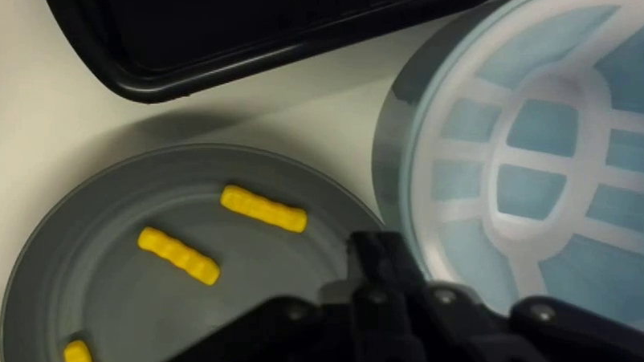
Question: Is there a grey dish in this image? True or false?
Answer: True.

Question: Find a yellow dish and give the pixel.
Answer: No yellow dish visible.

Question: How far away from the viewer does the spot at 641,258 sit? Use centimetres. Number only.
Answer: 18.5

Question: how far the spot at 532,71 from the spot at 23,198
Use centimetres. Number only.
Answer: 30.0

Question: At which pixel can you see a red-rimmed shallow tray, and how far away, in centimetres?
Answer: Not in view.

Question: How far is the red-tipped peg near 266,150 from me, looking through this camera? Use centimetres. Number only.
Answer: Red-tipped peg not visible.

